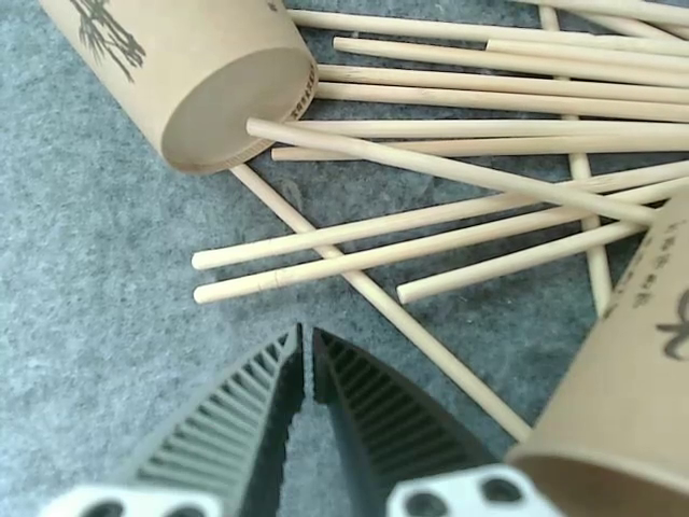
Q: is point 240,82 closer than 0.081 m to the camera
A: No
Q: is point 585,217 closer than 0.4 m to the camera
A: Yes
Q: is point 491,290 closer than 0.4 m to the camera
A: Yes
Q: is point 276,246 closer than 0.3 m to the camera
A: Yes
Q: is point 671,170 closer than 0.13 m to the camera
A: No
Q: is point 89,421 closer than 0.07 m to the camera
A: No
